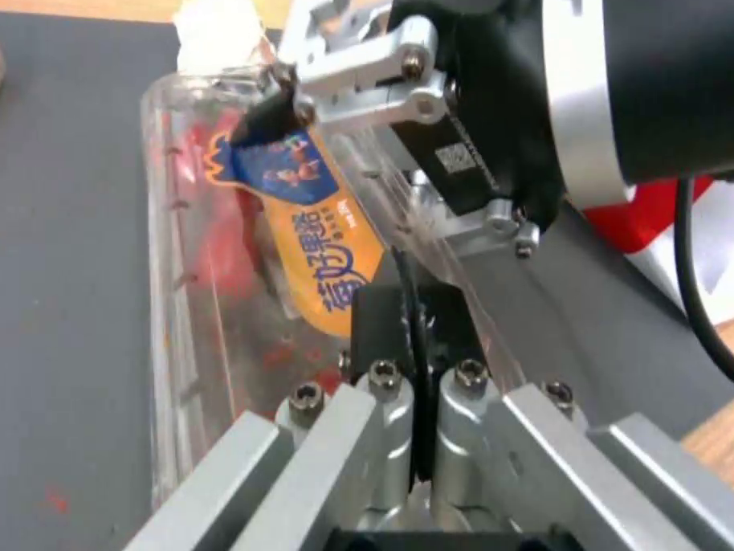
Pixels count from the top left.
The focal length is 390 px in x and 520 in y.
The spot at (541, 407) lies at roughly 80 mm from the camera.
The spot at (426, 467) lies at roughly 104 mm from the camera.
The spot at (59, 124) lies at roughly 222 mm from the camera.
The spot at (340, 424) lies at roughly 80 mm from the camera.
The spot at (580, 518) lies at roughly 65 mm from the camera.
The spot at (727, 69) lies at roughly 72 mm from the camera.
